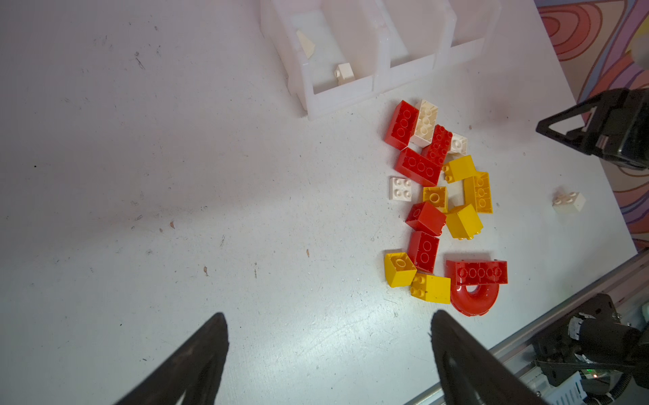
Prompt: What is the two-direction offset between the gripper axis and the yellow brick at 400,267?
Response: Go 0.102 m to the right and 0.127 m down.

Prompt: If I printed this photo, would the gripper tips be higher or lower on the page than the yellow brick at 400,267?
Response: The gripper tips are lower in the photo.

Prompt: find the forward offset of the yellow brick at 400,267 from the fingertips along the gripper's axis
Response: Still 0.173 m.

